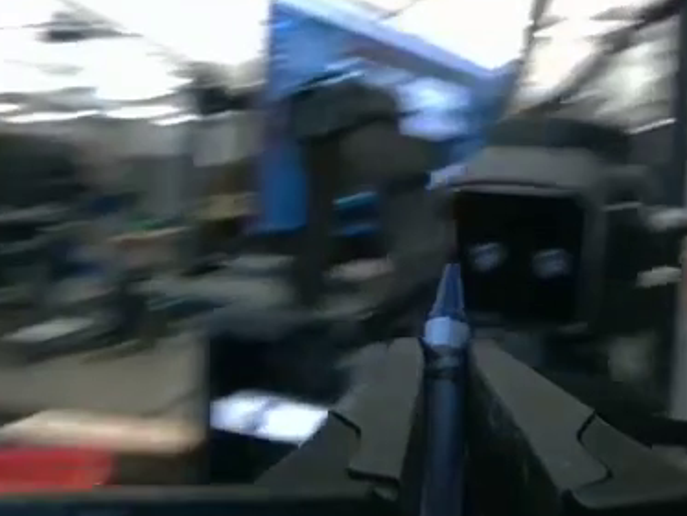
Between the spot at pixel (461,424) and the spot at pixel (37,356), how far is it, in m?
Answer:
4.44 m
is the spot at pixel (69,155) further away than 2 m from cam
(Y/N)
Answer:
Y
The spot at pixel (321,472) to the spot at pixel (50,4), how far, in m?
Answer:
4.65 m
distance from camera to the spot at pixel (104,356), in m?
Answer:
4.08 m
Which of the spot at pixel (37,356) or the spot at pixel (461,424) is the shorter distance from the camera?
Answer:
The spot at pixel (461,424)
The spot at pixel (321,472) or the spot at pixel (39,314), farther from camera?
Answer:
The spot at pixel (39,314)
